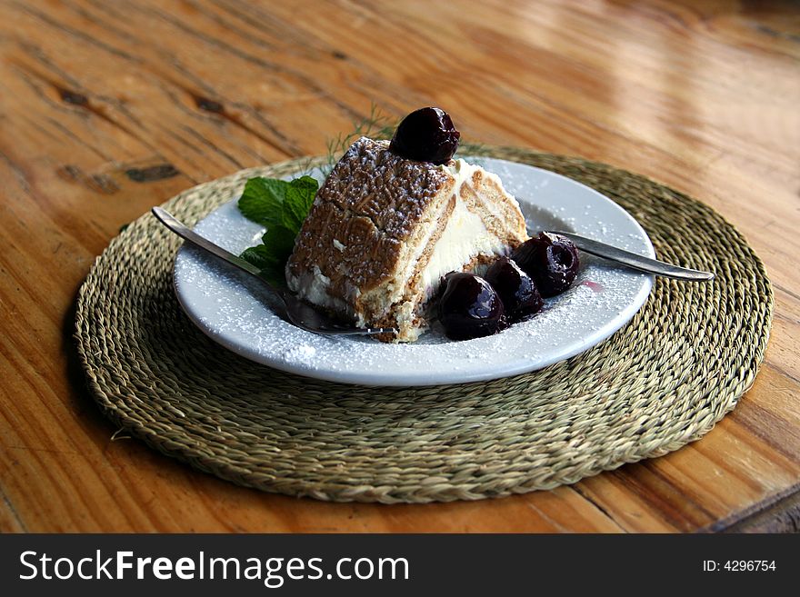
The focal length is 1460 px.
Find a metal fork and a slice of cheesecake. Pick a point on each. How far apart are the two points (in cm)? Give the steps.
Metal fork: at (286, 296), depth ≈ 57.9 cm
Slice of cheesecake: at (397, 235), depth ≈ 55.8 cm
Difference across the image ≈ 5.0 cm
Depth difference = 57.9 - 55.8 = 2.1 cm
Total distance = sqrt(difference across the image^2 + depth difference^2) = sqrt(5.0^2 + 2.1^2) = 5.4 cm
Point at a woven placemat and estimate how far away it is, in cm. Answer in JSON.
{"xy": [442, 420], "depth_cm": 52.6}
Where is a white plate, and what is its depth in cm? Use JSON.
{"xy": [429, 354], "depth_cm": 52.5}
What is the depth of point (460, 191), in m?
0.58
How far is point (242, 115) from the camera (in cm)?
81.2
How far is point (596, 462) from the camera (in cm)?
50.4
